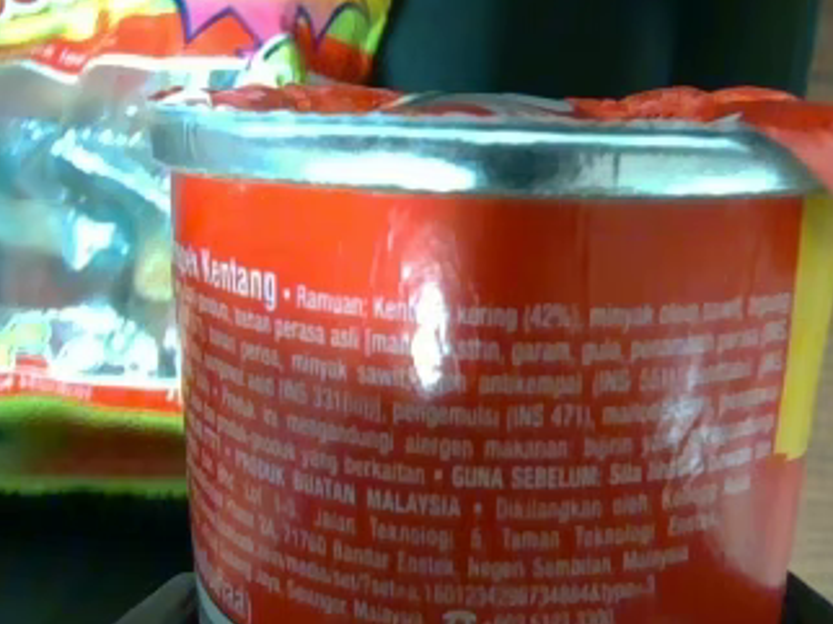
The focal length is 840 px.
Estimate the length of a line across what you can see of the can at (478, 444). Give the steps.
Actual size ~ 5.3 cm
Edge pixels: (187, 444), (805, 444)
Size in pixels = 805 - 187 = 618 px
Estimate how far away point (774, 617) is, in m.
0.076
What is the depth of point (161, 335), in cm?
17.2
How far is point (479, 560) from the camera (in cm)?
6.1
